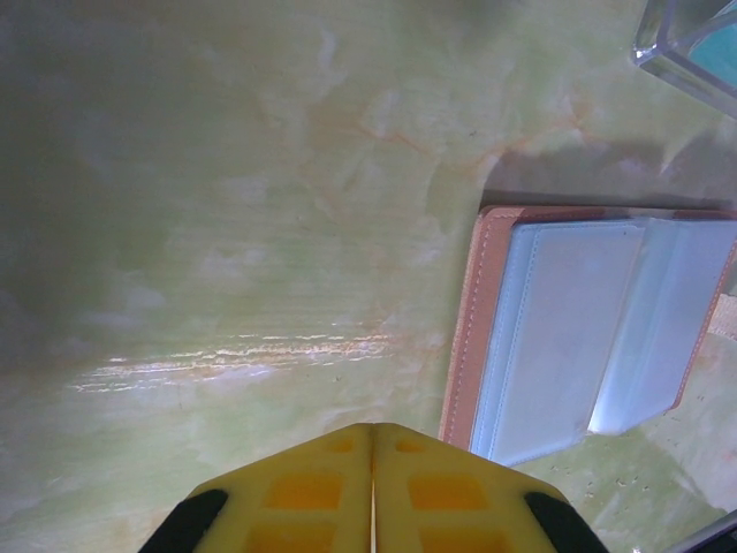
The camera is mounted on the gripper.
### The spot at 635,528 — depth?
Around 11.2 inches

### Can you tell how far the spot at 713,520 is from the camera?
Around 14.0 inches

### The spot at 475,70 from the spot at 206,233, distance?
Around 3.2 inches

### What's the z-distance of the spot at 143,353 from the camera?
Around 4.1 inches

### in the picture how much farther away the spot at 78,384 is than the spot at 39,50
Around 0.8 inches

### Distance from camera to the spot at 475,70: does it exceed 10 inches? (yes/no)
No

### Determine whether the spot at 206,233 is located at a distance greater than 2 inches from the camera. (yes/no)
Yes

